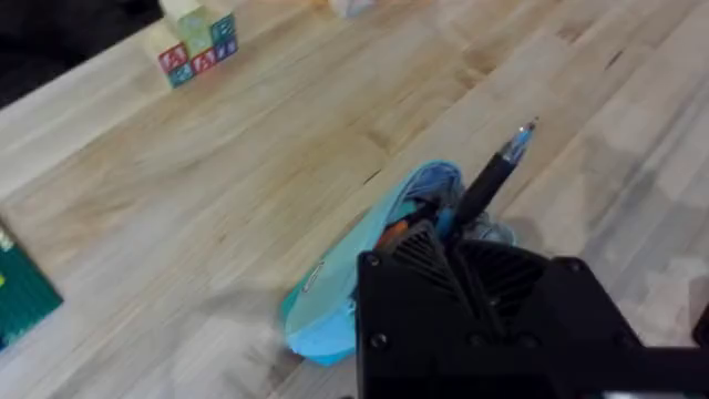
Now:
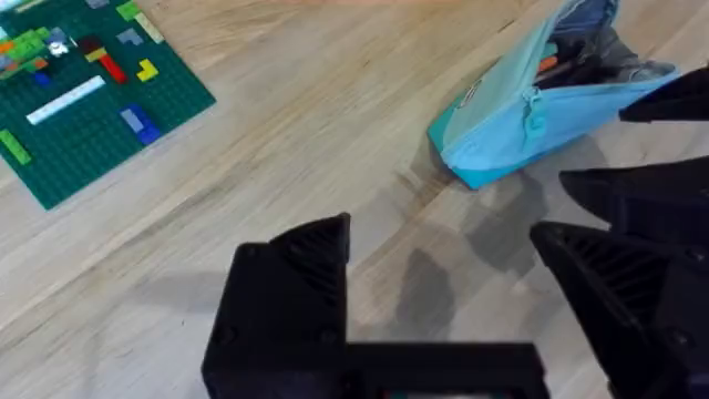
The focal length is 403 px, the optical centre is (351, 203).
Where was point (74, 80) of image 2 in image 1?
out of view
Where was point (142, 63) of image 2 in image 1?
out of view
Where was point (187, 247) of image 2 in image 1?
out of view
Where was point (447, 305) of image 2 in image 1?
out of view
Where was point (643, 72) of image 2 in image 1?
[491, 235]
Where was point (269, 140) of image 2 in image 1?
[116, 336]
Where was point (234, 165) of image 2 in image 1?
[77, 369]
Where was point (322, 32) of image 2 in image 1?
[179, 211]
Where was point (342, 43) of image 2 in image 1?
[199, 220]
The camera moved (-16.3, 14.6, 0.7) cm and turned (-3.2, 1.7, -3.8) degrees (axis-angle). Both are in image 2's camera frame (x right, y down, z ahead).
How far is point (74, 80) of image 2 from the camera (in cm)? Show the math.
Match in image 1: out of view, so can't triangulate
Depth by eye: about 34.4 cm
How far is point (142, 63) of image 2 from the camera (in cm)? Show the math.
Match in image 1: out of view, so can't triangulate
Depth by eye: about 35.9 cm
